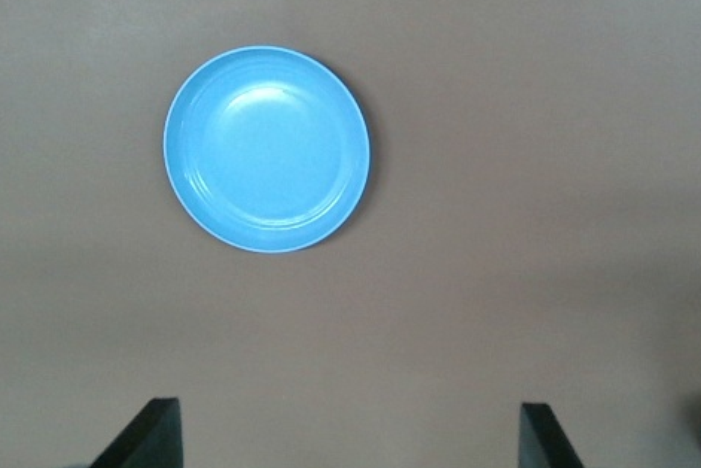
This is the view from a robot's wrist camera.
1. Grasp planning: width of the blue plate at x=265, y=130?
19.8 cm.
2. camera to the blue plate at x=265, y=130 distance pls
56.7 cm.
